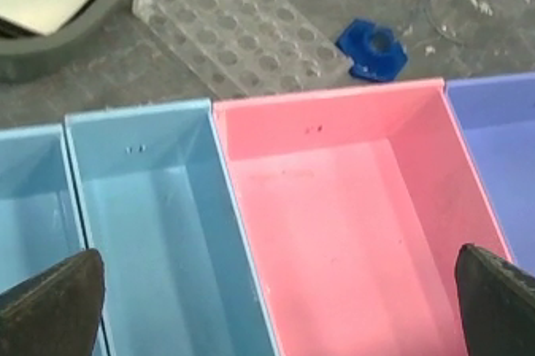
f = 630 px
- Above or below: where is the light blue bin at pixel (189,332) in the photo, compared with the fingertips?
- below
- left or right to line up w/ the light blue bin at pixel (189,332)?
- left
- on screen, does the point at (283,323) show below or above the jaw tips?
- below
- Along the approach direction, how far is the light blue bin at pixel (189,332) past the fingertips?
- 3.1 in
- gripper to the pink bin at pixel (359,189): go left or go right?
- right
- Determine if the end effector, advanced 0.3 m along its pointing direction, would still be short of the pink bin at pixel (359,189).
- nope
